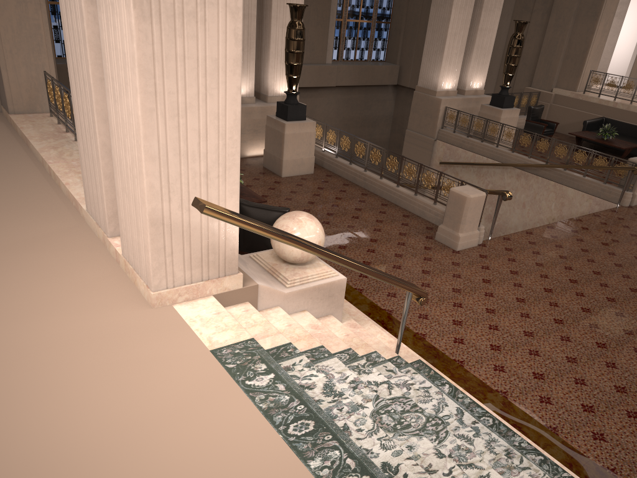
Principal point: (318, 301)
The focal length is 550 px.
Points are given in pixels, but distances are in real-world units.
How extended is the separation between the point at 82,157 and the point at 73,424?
2.81m

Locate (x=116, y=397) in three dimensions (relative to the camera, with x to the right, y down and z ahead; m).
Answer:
(-1.18, 0.55, 3.19)

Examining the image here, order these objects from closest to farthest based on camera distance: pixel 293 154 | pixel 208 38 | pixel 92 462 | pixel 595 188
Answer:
pixel 92 462
pixel 208 38
pixel 293 154
pixel 595 188

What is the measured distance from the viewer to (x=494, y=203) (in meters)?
12.7

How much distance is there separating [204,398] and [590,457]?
3229mm

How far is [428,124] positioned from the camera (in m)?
13.8

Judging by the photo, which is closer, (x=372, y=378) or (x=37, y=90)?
(x=372, y=378)

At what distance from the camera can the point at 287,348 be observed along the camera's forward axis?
400 centimetres

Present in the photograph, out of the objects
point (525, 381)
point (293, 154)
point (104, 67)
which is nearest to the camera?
point (104, 67)

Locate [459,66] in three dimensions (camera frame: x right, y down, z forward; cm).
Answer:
(346, -579, 1346)

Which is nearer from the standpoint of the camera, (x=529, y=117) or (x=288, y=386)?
(x=288, y=386)

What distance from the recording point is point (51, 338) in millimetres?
3613

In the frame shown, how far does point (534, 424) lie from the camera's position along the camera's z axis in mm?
4782

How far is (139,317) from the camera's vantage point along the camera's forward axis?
3919 millimetres

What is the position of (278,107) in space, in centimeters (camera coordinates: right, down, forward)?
(-72, -350, 986)

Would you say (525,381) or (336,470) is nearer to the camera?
(336,470)

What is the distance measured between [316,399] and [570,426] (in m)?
2.59

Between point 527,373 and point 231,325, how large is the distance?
3.12m

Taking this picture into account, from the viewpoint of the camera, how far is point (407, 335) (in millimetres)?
5816

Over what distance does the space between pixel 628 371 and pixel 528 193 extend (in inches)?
282

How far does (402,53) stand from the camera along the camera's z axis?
20499 mm

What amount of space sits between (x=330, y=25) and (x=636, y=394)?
55.4 ft

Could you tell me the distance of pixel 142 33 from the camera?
3162 millimetres
